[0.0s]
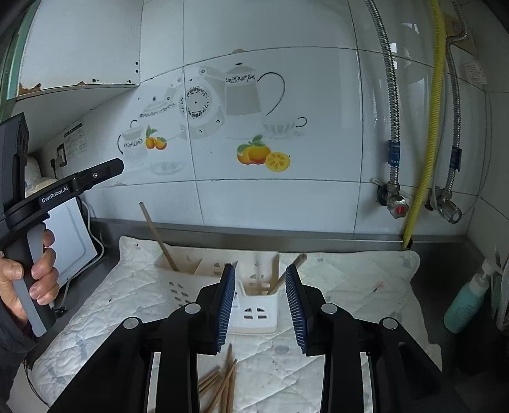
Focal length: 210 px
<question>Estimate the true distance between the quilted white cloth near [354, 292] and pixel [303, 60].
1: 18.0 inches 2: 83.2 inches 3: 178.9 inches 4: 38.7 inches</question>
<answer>1</answer>
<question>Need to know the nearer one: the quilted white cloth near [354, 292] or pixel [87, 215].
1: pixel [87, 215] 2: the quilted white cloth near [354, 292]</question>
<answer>2</answer>
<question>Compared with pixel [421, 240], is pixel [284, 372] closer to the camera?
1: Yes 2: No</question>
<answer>1</answer>
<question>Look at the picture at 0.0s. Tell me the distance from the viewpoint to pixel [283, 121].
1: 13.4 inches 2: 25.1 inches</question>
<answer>1</answer>
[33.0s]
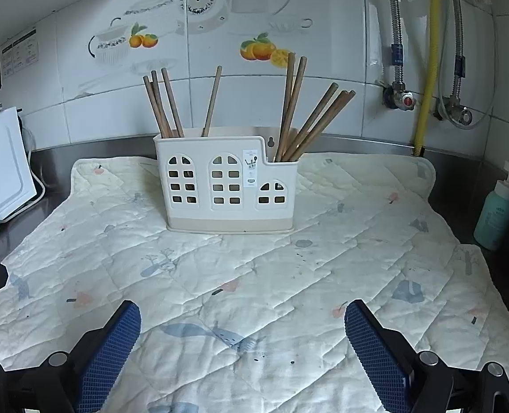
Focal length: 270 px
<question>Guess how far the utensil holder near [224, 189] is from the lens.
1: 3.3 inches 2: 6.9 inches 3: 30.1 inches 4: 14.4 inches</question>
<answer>4</answer>
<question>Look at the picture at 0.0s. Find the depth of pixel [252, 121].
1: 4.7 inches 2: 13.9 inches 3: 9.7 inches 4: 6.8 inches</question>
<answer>2</answer>
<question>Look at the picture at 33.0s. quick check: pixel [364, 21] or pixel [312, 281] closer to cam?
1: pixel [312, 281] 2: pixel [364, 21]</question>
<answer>1</answer>
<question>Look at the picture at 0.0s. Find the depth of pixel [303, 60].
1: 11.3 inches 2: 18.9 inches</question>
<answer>1</answer>
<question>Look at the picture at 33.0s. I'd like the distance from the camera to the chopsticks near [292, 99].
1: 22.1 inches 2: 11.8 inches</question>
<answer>2</answer>
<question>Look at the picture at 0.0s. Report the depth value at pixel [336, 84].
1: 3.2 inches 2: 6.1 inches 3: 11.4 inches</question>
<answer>3</answer>
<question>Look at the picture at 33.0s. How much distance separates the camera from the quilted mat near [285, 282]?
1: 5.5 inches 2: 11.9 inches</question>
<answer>2</answer>
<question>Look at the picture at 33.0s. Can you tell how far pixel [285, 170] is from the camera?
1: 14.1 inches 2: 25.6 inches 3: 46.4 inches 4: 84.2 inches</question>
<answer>1</answer>
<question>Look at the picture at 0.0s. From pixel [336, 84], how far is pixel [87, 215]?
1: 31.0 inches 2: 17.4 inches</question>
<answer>1</answer>
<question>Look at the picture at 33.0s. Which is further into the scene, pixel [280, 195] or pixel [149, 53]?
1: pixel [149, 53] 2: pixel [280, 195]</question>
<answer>1</answer>
